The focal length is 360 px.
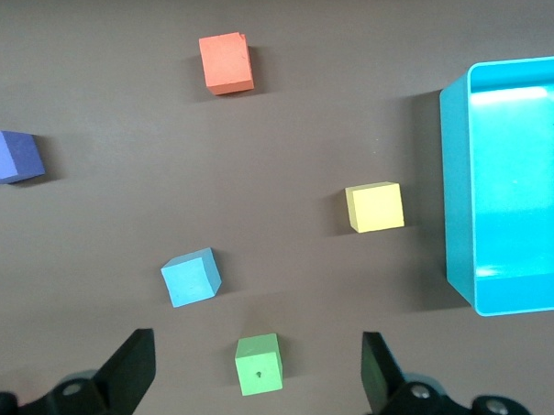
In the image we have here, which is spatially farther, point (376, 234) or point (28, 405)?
point (376, 234)

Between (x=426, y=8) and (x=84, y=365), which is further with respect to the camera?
(x=84, y=365)

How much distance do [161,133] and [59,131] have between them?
0.156 m

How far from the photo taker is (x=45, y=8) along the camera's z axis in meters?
0.519

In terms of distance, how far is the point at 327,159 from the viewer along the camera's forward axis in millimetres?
536

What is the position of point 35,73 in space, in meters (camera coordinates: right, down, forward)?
(-0.357, -0.198, 0.529)

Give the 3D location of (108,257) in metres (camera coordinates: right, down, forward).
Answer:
(-0.263, 0.079, 0.558)

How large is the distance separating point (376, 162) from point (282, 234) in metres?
0.181

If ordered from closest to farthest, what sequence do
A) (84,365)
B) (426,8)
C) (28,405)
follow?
(28,405), (426,8), (84,365)

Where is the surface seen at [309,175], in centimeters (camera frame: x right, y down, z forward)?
(4.9, -4.9, 53.9)

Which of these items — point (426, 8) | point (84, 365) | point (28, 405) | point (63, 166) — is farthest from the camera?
point (84, 365)

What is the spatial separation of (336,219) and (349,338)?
7.73 inches

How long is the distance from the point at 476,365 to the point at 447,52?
19.69 inches

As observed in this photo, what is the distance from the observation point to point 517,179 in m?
0.533

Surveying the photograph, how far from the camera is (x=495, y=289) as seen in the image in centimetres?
51.6

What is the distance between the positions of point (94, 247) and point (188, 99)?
272 mm

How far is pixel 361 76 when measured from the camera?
1.712 feet

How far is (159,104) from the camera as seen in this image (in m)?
0.531

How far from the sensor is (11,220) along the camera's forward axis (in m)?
0.555

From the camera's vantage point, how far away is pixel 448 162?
513 mm

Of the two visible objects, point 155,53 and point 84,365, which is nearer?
point 155,53

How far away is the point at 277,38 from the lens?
51.8cm

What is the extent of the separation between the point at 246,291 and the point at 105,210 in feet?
0.827
